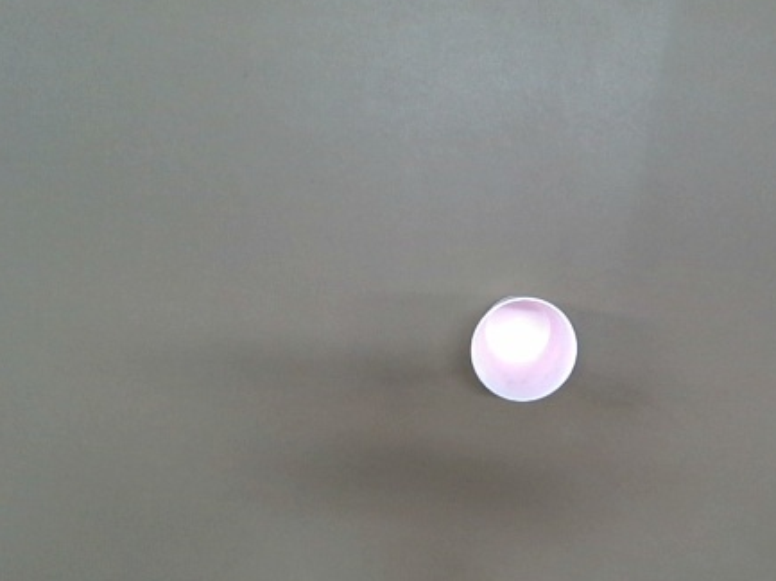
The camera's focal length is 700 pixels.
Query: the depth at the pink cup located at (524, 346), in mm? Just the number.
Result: 580
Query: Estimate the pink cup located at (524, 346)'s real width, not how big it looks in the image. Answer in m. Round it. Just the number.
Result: 0.08
